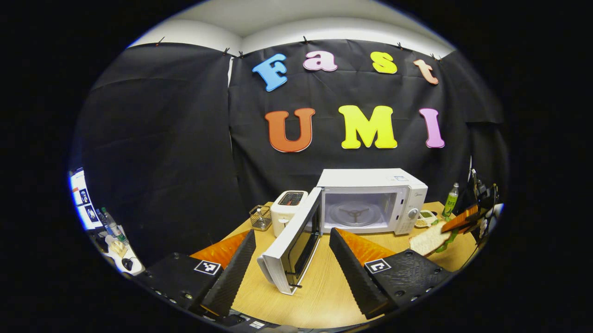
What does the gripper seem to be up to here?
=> It seems to be opening or closing the door of a kitchen appliance.
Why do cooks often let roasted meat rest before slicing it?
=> Resting helps the meat keep more of its juices when it is cut.
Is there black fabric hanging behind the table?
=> Yes, black cloth covers the wall.
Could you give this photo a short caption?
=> Gripper at work in front of colourful letters
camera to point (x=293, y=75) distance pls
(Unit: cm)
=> about 77.4 cm
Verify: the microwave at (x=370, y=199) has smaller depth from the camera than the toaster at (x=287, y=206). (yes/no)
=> no
